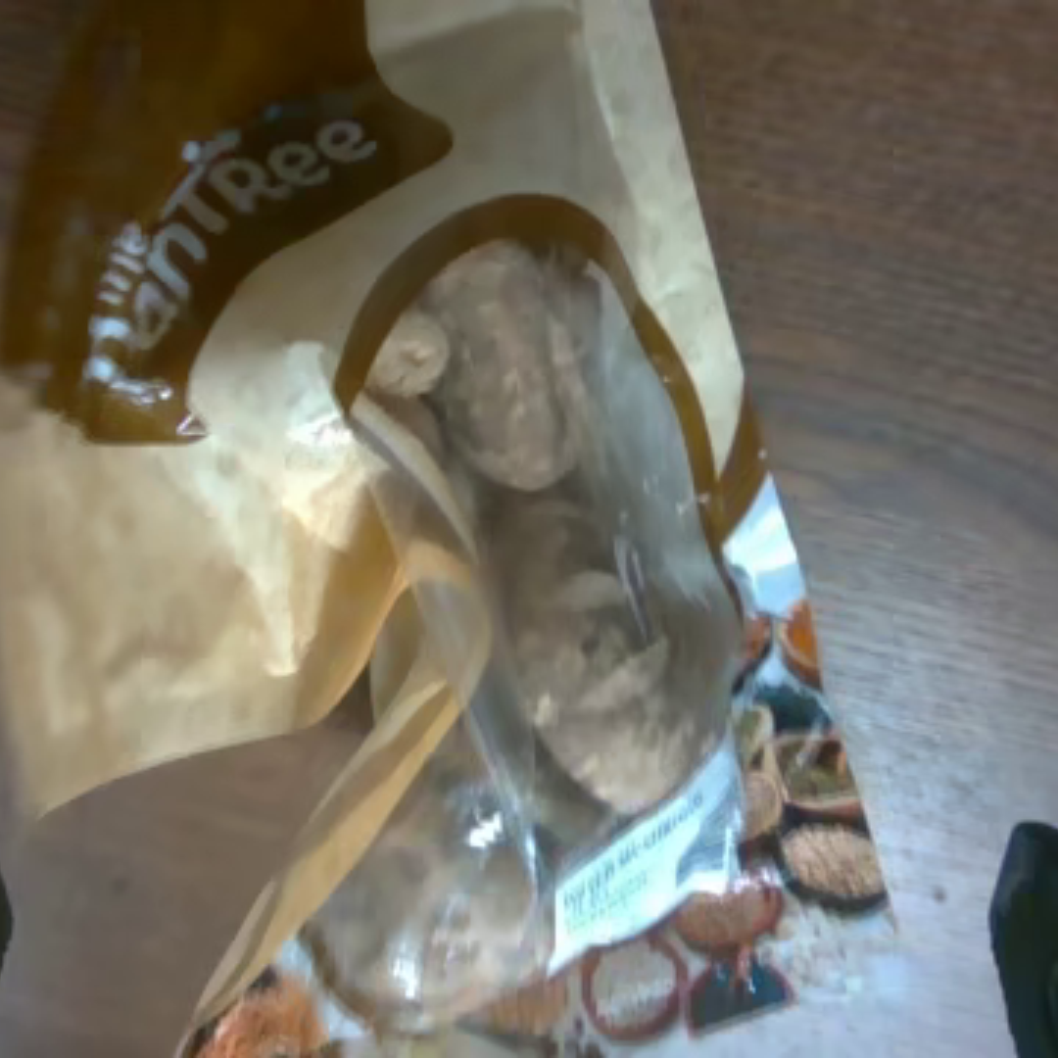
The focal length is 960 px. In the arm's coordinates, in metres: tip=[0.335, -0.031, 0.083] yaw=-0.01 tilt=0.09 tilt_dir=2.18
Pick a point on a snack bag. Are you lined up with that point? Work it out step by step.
Snack bag: at (492, 559)
Where the gripper would land: (525, 671)
Error right in the image ≈ -0.005 m
Error up in the image ≈ 0.015 m
Image right, in the arm's axes = (cos(yaw), sin(yaw)) = (cos(-0.01), sin(-0.01)) = (1.000, -0.010)
Image up, in the arm's axes = (-sin(yaw), cos(yaw)) = (0.010, 1.000)
Move = error right · image right + error up · image up = -0.005 · (1.000, -0.010) + 0.015 · (0.010, 1.000) = (-0.005, 0.015) m
Target = tip + move = (0.335, -0.031) + (-0.005, 0.015) = (0.330, -0.016) m
Length of the move = √((-0.005)² + 0.015²) = 0.016 m
Lined up (within 0.02 m)? 0.016 < 0.02, so yes
